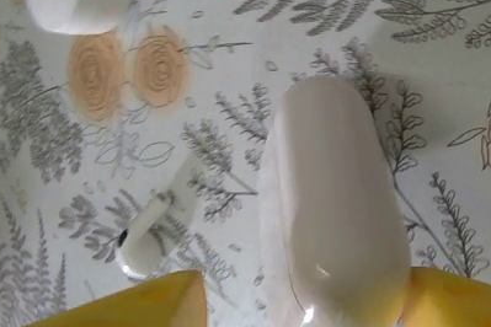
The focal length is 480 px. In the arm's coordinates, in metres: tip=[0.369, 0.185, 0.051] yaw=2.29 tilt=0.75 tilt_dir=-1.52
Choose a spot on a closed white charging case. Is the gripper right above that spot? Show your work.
Closed white charging case: pixel (332, 221)
Spot straight below the gripper: (305, 293)
Gap right in the image ≈ 0.008 m
Gap up in the image ≈ 0.015 m
Image right, in the arm's axes = (cos(yaw), sin(yaw)) = (cos(2.29), sin(2.29)) = (-0.659, 0.752)
Image up, in the arm's axes = (-sin(yaw), cos(yaw)) = (-0.752, -0.659)
Move = gap right × image right + gap up × image up = 0.008 × (-0.659, 0.752) + 0.015 × (-0.752, -0.659) = (-0.017, -0.004) m
Goal = tip + move = (0.369, 0.185) + (-0.017, -0.004) = (0.352, 0.181) m
Distance to move = √((-0.017)² + (-0.004)²) = 0.017 m
Lined up (within 0.02 m)? 0.017 < 0.02, so yes
